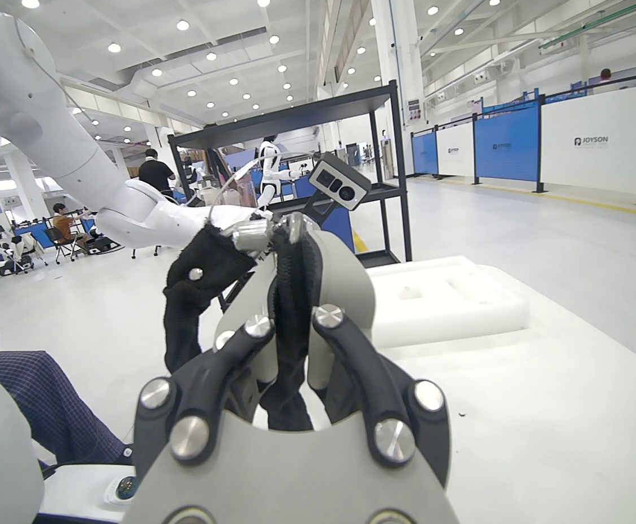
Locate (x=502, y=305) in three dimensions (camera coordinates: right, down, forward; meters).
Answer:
(0.272, 0.066, 0.407)

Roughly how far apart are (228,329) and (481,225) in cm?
296.7

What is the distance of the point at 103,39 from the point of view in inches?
139.19

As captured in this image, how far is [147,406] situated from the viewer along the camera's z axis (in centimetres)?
6.5

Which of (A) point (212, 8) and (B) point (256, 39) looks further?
(B) point (256, 39)

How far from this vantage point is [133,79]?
4723 millimetres

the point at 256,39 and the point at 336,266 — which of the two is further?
the point at 256,39

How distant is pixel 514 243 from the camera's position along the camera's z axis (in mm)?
2102

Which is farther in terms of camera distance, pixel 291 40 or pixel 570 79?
pixel 291 40

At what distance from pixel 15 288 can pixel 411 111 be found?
19.648 ft

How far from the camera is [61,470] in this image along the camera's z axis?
550mm

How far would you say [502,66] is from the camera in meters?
4.516

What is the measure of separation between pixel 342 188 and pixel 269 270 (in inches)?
8.48

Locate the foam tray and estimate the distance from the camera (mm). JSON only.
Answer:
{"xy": [448, 299], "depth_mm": 462}

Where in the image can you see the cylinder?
(251, 237)

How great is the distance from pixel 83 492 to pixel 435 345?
2.457 ft

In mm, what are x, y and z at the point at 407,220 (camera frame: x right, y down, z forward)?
(293, -137, 919)

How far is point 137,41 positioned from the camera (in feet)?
12.322

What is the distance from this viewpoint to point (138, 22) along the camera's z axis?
3.477 metres
